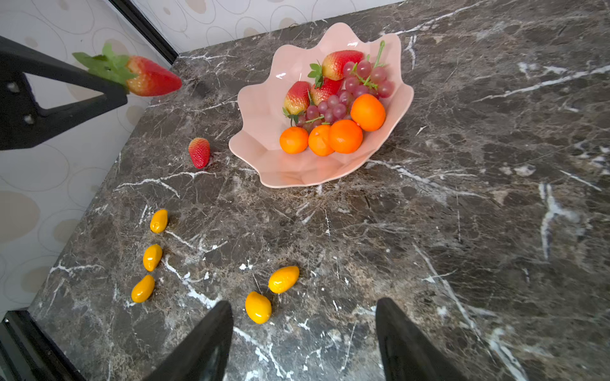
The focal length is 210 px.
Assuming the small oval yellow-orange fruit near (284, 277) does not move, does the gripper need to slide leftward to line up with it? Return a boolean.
True

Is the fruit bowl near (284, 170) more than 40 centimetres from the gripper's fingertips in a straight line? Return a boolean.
False

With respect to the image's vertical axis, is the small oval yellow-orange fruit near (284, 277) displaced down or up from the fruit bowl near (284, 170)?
Down.

